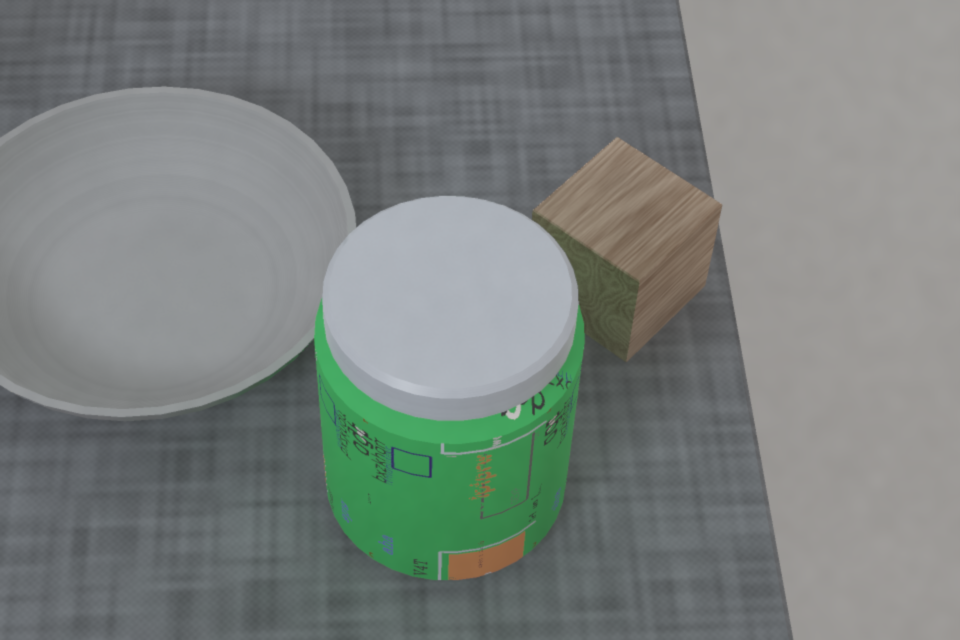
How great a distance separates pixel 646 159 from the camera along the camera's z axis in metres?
0.61

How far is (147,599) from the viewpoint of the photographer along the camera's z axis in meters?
0.55

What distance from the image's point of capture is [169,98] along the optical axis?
2.097 ft

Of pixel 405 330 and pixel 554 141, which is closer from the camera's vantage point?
pixel 405 330

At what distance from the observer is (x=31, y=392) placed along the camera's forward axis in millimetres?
557

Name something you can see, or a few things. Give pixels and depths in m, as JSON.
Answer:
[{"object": "bowl", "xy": [160, 251], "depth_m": 0.632}, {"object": "block", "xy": [631, 243], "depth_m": 0.586}]

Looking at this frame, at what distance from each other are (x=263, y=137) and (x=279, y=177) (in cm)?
1.6

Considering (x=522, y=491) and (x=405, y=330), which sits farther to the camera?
(x=522, y=491)

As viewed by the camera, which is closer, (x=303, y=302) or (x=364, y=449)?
(x=364, y=449)

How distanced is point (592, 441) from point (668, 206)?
0.09 metres

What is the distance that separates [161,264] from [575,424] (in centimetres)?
16.2

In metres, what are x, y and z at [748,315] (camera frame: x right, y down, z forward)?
(0.220, -0.004, 1.425)

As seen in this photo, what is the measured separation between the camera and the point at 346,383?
0.50 meters

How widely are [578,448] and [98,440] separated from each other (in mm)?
163

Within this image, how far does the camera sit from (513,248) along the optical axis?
506 mm

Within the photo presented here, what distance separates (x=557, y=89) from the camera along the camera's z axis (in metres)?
0.69

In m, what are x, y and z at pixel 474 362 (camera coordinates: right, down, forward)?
(-0.002, 0.012, 0.481)

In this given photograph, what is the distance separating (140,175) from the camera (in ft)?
2.12
